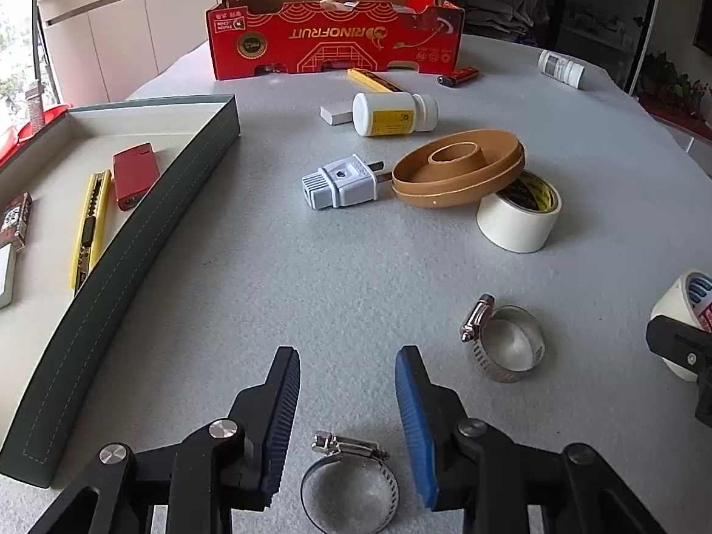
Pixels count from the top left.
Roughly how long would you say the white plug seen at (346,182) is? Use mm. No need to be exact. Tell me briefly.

About 47 millimeters, I think.

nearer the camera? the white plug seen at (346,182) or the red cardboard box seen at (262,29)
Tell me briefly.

Closer: the white plug

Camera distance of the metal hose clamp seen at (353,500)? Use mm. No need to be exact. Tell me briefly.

118 millimeters, roughly.

